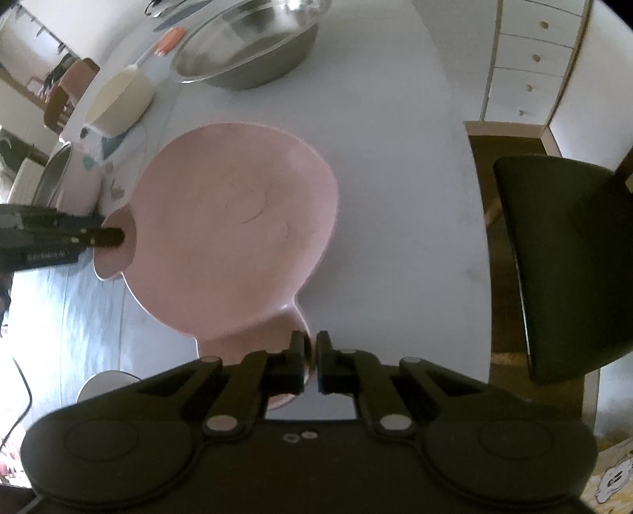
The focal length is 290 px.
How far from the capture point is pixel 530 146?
33.87 inches

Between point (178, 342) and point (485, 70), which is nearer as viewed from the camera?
point (178, 342)

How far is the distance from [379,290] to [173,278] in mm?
145

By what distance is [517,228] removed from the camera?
0.432 meters

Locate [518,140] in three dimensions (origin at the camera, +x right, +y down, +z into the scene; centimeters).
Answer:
(82.9, -52.0, 88.2)

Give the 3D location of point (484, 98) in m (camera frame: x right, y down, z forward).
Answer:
(0.588, -0.583, 0.747)

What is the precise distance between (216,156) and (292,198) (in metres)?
0.073

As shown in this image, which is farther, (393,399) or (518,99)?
(518,99)

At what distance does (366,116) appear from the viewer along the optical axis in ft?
0.701

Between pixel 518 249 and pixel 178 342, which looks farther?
pixel 518 249

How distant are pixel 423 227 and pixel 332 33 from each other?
0.867 feet

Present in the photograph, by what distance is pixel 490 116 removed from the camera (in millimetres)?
823

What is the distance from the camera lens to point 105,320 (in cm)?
24.7

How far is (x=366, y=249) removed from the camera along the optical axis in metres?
0.186

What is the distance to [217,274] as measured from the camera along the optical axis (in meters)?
0.198

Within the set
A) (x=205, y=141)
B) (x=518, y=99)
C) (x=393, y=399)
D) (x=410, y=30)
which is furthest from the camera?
(x=518, y=99)

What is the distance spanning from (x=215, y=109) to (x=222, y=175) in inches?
5.16

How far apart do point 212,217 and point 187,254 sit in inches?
1.32

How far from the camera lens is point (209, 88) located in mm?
292

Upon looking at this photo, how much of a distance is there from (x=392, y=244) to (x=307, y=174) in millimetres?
69

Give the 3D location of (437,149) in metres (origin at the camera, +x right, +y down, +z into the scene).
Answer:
(0.092, -0.087, 0.188)

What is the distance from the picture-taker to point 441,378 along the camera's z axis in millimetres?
76

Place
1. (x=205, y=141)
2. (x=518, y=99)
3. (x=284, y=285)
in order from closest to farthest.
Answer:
(x=284, y=285)
(x=205, y=141)
(x=518, y=99)
